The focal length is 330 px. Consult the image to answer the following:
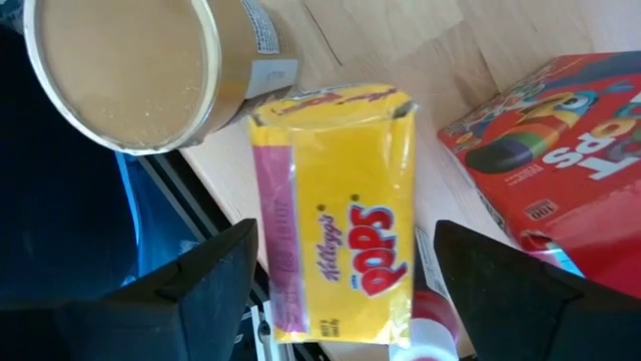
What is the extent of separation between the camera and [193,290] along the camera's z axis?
2.46 inches

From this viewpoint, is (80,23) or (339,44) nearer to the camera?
(80,23)

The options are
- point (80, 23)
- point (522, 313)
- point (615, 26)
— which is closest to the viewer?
point (522, 313)

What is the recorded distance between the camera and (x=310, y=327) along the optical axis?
9.7cm

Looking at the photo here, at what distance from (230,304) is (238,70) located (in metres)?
0.067

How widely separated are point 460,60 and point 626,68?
0.071 meters

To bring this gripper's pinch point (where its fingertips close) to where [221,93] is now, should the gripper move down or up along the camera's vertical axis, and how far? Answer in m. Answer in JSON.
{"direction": "up", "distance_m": 0.043}

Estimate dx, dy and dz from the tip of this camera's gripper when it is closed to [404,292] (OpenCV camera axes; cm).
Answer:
(1.3, 1.2, -2.0)

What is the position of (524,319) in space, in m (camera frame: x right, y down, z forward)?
(0.043, 0.029, 0.067)

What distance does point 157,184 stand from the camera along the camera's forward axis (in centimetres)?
22.4

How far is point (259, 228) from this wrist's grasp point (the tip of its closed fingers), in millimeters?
127

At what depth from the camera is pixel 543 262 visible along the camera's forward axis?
7.4 cm

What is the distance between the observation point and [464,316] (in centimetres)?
8.9

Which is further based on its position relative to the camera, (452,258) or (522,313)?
(452,258)

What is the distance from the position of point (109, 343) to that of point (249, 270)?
56 mm

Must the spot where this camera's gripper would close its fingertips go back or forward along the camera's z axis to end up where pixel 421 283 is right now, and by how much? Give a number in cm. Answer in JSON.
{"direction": "forward", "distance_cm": 4.6}

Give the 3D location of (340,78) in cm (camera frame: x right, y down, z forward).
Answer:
(1.2, -5.8, 18.6)

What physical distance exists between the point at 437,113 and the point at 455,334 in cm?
11.4

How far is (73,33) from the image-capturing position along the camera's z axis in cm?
9.0

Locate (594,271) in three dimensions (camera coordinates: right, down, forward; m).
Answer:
(0.064, 0.021, 0.075)

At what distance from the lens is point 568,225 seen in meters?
0.077

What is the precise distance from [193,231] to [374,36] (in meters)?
0.175

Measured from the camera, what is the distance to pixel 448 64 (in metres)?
0.175

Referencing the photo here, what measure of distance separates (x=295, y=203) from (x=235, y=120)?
0.057 m

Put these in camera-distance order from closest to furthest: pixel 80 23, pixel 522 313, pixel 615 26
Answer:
pixel 522 313
pixel 80 23
pixel 615 26

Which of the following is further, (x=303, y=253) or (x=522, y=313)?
(x=303, y=253)

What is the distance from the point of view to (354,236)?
85 millimetres
